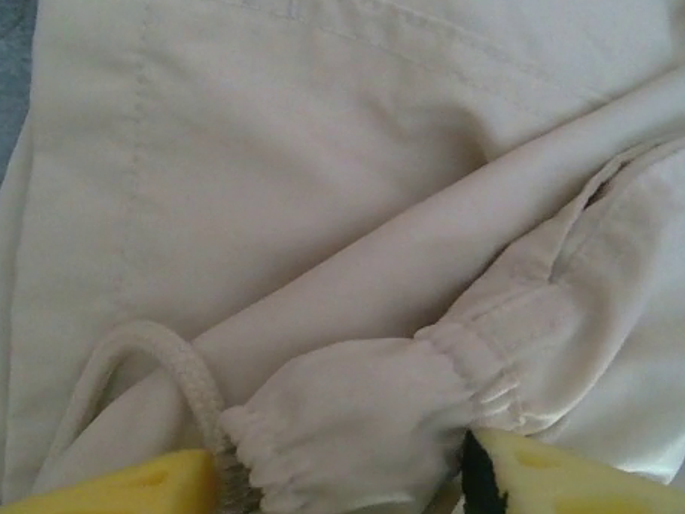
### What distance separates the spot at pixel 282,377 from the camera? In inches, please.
3.6 in or so.

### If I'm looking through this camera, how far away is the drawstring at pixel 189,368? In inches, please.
The depth is 3.9 in.

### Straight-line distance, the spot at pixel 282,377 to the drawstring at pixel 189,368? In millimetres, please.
Just about 17 mm.

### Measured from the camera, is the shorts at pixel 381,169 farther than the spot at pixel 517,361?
Yes.

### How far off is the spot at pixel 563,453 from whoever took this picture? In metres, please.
The spot at pixel 563,453 sits about 0.082 m away.

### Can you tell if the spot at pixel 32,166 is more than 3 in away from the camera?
Yes.

